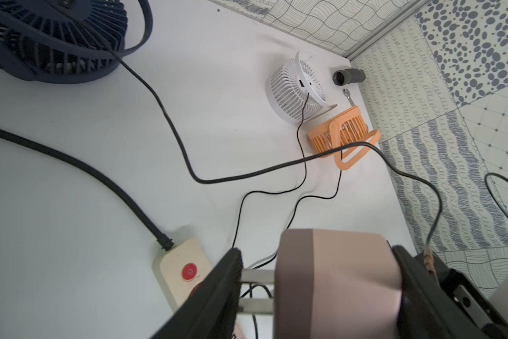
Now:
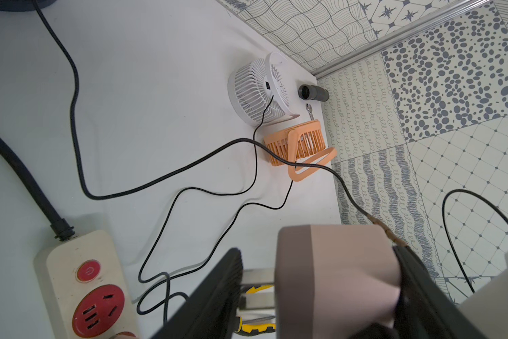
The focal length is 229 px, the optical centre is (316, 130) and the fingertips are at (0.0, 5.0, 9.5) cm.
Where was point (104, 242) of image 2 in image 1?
[195, 248]
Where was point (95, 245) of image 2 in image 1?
[190, 251]
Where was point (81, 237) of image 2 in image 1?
[179, 246]
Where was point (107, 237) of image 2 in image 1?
[197, 244]
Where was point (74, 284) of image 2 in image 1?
[181, 283]
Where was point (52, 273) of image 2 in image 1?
[165, 276]
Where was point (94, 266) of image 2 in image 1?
[192, 267]
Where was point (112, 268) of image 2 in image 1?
[205, 267]
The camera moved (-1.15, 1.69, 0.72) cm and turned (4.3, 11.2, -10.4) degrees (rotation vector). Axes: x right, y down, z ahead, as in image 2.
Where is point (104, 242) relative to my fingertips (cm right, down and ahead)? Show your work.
In image 1: (195, 248)
Lens distortion: small, but non-square pixels can throw off triangulation
Estimated depth ≈ 22.9 cm
Right of the camera ≈ -21.2 cm
Down from the camera ≈ 10.5 cm
From the fingertips = (right, down, depth) − fingertips = (-21.2, 10.5, 22.9) − (0.0, 5.0, 9.5) = (-21.2, 5.5, 13.4) cm
Between the fingers? no
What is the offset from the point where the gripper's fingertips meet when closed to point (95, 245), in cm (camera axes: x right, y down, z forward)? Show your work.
In image 1: (190, 251)
Lens distortion: small, but non-square pixels can throw off triangulation
Estimated depth ≈ 22.3 cm
Right of the camera ≈ -21.5 cm
Down from the camera ≈ 10.6 cm
From the fingertips = (right, down, depth) − fingertips = (-21.5, 10.6, 22.3) − (0.0, 5.0, 9.5) = (-21.5, 5.6, 12.8) cm
Between the fingers? no
